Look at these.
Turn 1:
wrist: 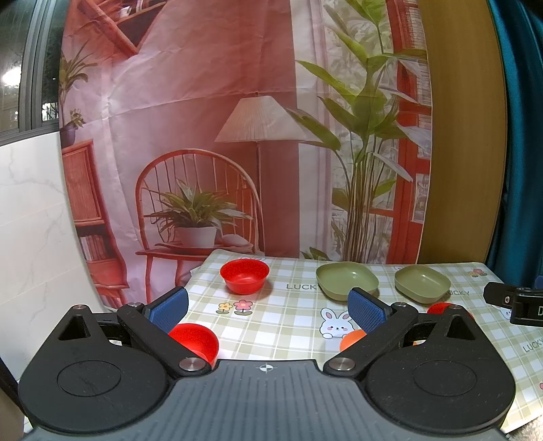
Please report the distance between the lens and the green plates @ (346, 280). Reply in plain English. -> About 0.608m from the camera.
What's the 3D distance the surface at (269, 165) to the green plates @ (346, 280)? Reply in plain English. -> 0.351m or so.
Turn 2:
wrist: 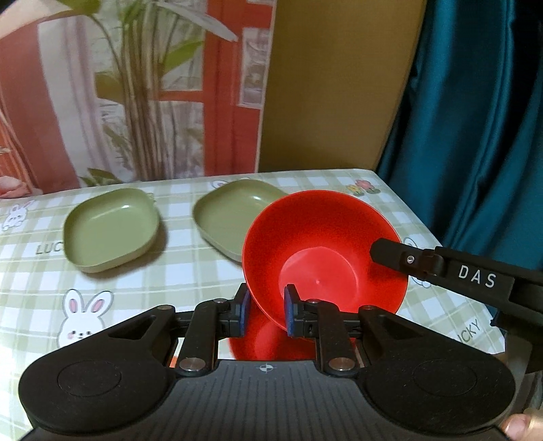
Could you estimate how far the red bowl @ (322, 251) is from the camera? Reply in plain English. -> It's about 0.219m away.
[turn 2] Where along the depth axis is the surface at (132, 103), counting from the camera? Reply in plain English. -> It's 0.333m away.
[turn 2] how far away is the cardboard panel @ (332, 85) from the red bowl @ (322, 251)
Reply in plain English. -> It comes to 0.337m.
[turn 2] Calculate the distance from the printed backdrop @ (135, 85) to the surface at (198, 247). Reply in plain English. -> Roughly 0.270m.
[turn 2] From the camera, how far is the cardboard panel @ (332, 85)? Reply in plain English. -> That's 0.403m.
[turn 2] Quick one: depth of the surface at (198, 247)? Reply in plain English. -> I'd say 0.308m.
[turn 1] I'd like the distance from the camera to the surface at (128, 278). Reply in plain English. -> Looks like 0.838m.
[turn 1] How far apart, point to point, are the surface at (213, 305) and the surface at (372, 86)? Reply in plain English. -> About 0.643m, straight-line.
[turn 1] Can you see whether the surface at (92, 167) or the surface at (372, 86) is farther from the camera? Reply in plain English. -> The surface at (92, 167) is more distant.
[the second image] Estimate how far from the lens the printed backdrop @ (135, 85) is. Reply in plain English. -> About 0.312m.
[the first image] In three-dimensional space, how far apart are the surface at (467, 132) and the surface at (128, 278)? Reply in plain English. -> That's roughly 1.202m.
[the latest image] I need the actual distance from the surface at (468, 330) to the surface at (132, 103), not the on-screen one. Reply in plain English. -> It comes to 0.613m.
